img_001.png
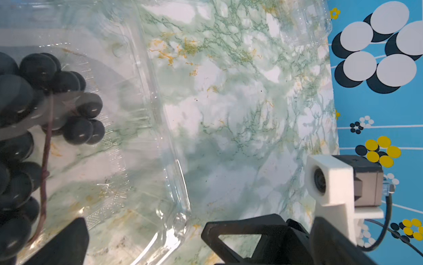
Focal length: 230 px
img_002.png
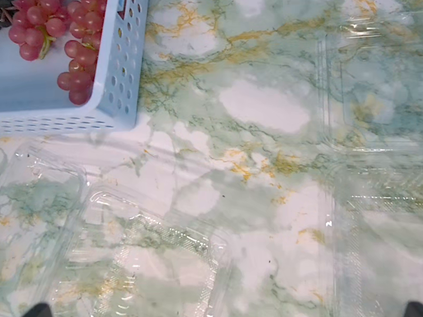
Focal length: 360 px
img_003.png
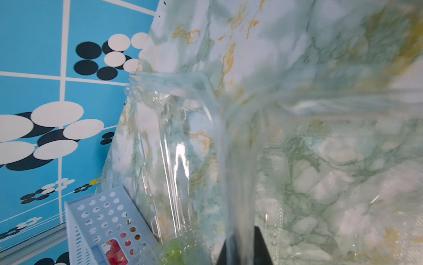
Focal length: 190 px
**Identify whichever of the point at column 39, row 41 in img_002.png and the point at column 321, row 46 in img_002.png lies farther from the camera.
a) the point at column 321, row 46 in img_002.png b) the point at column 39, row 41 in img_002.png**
b) the point at column 39, row 41 in img_002.png

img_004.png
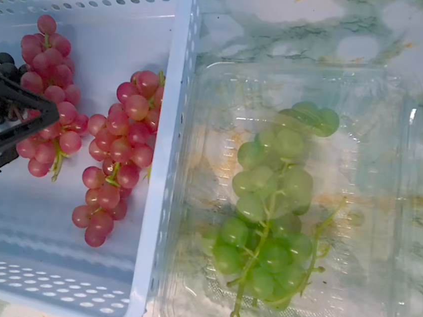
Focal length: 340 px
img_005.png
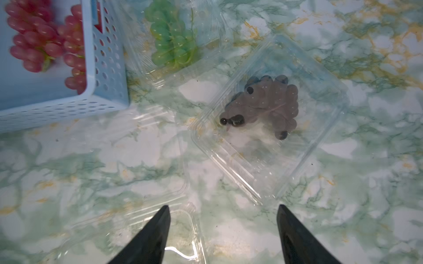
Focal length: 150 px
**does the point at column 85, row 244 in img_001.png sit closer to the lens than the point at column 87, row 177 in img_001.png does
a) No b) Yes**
b) Yes

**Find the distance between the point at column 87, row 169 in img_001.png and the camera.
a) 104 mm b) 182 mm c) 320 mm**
b) 182 mm

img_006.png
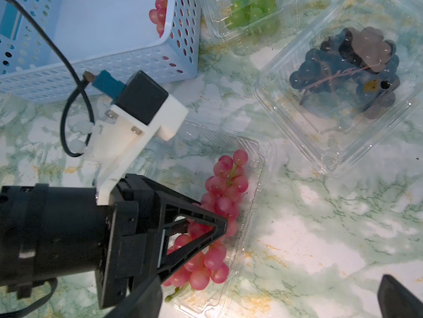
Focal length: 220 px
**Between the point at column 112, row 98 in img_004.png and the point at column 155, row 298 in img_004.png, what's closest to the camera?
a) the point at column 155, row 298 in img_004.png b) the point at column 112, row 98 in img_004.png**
a) the point at column 155, row 298 in img_004.png

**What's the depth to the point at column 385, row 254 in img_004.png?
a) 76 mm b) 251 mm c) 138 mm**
b) 251 mm

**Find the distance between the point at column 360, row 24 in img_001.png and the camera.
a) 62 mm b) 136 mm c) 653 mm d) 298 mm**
c) 653 mm

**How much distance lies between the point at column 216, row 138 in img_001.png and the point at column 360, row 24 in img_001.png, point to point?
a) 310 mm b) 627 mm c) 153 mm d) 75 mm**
b) 627 mm

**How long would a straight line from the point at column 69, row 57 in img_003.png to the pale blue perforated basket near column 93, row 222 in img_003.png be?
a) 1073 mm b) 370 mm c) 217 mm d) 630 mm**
c) 217 mm

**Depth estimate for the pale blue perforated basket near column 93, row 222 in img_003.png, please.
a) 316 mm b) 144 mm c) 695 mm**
a) 316 mm

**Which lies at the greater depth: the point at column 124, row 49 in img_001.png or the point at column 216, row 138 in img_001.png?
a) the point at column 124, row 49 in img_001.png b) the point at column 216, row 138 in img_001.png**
b) the point at column 216, row 138 in img_001.png

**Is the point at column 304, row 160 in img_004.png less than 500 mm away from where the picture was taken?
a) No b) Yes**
b) Yes

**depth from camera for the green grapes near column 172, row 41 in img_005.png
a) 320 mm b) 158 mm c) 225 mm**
c) 225 mm

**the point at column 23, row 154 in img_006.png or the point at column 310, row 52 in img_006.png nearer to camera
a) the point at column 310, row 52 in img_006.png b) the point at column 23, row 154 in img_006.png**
a) the point at column 310, row 52 in img_006.png

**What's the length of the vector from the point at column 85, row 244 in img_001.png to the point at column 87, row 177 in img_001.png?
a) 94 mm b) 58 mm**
a) 94 mm

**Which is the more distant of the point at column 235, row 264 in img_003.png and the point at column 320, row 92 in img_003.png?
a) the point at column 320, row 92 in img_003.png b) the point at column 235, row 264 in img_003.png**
a) the point at column 320, row 92 in img_003.png

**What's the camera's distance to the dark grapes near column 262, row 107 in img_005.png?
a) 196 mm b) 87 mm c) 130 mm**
a) 196 mm

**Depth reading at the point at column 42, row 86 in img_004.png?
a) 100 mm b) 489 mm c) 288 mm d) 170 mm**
c) 288 mm

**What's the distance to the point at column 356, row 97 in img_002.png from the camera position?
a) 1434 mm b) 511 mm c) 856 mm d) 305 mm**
d) 305 mm

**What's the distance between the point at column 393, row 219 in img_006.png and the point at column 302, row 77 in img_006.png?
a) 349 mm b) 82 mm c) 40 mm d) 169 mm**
d) 169 mm

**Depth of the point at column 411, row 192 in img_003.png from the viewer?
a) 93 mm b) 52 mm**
a) 93 mm

